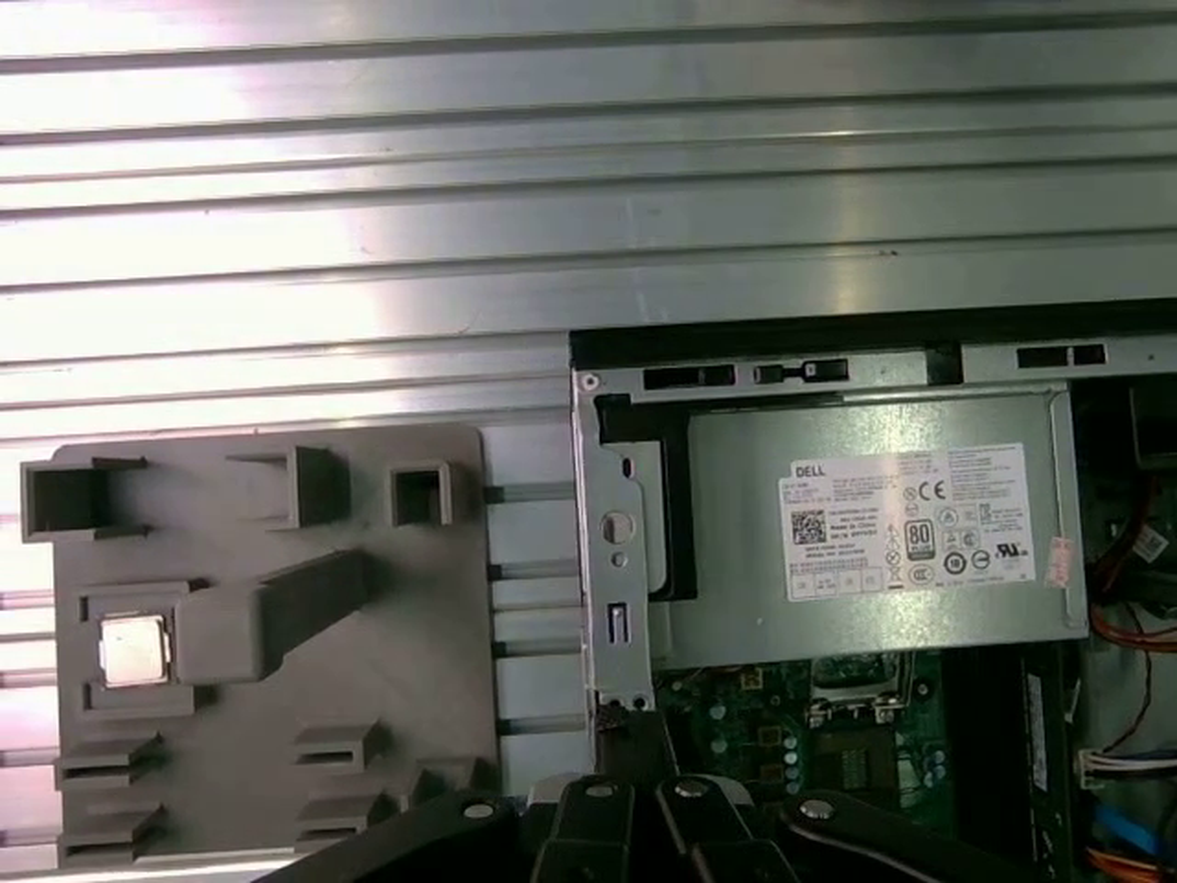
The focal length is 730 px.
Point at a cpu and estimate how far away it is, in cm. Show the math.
Position in the image: (133, 652)
Endpoints: (135, 615), (135, 685)
Apparent size = 685 - 615 = 70 px
Real size ≈ 3.4 cm
Distance from the camera = focal length · real size / apparent size = 730 · 3.4 / 70 = 35.5 cm
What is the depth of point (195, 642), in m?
0.228
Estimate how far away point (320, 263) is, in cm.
38.1
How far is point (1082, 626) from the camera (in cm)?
22.1
